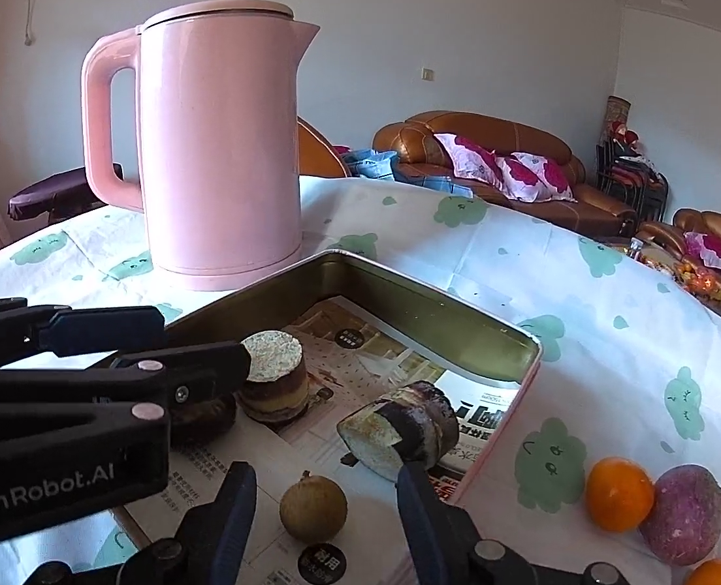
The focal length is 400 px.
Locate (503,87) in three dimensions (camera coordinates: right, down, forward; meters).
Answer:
(1.172, -1.724, 2.835)

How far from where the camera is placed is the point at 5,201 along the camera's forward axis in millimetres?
1566

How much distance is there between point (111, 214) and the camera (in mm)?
386

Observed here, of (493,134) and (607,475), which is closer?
(607,475)

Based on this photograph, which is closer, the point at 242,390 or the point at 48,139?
the point at 242,390

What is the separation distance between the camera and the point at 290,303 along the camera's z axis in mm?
254

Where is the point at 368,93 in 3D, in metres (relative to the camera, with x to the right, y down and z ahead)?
(0.075, -1.339, 2.446)

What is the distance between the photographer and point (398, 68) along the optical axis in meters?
2.440

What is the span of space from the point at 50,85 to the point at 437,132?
232.6cm

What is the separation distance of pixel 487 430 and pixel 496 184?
232.9 centimetres

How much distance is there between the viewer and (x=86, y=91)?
0.251 m

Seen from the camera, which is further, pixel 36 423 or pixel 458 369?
pixel 458 369

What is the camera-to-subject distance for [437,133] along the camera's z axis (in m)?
2.466

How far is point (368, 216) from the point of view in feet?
1.246

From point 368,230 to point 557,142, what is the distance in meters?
3.443

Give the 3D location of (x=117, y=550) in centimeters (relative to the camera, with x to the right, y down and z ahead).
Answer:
(-10.0, 10.2, 11.6)

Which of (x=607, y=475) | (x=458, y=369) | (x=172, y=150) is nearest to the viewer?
(x=607, y=475)

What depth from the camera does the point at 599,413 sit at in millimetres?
220

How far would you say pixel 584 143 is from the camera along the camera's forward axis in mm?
3464

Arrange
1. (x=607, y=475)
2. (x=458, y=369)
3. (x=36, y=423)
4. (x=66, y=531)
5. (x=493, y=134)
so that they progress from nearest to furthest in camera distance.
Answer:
(x=36, y=423)
(x=66, y=531)
(x=607, y=475)
(x=458, y=369)
(x=493, y=134)

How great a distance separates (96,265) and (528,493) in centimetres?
39.8

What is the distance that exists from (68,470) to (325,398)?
162 mm

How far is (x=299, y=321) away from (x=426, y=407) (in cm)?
12.9
